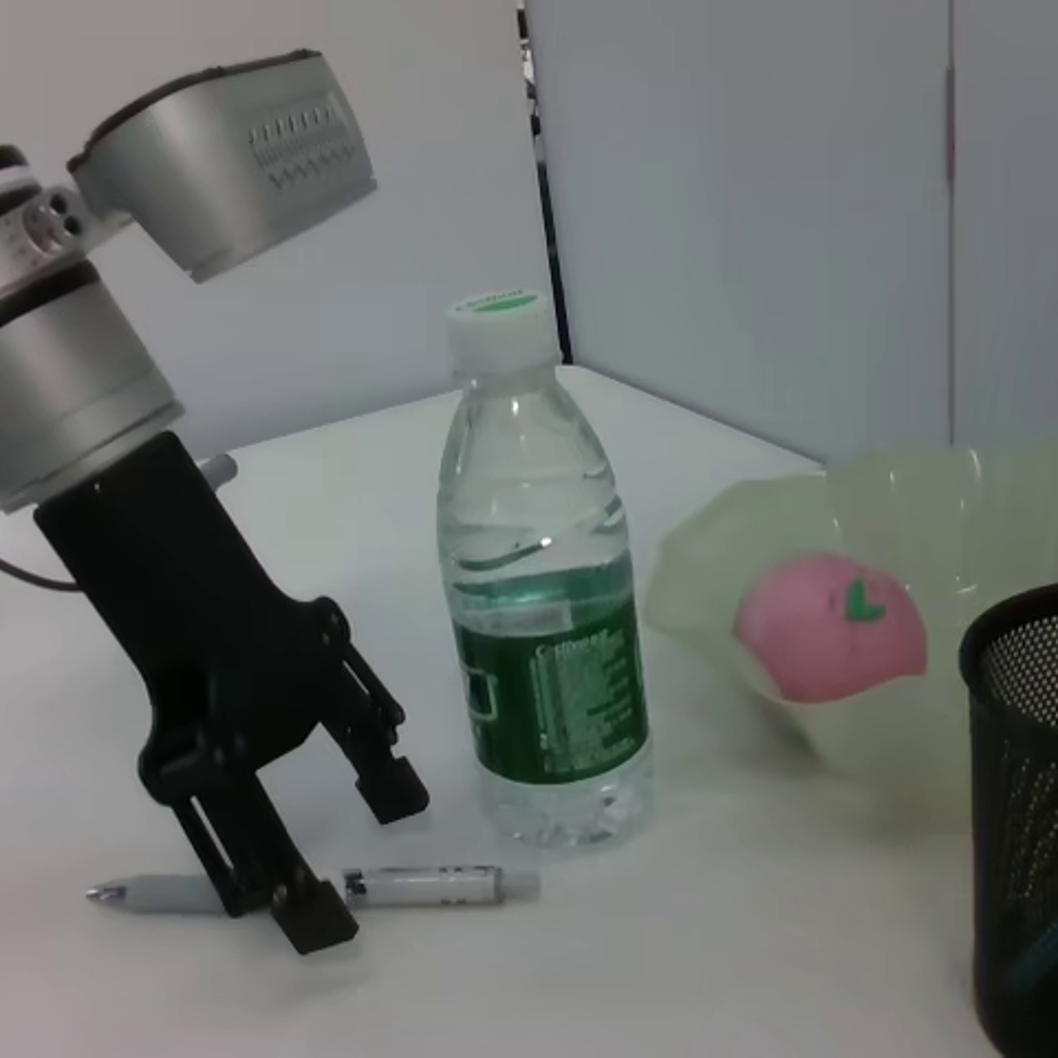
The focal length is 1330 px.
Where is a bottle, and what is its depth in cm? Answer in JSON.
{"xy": [536, 556], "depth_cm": 39.6}
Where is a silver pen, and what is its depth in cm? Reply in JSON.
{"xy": [389, 887], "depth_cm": 42.3}
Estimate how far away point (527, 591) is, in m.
0.398
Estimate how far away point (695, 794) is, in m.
0.461
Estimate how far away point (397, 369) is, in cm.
94.1
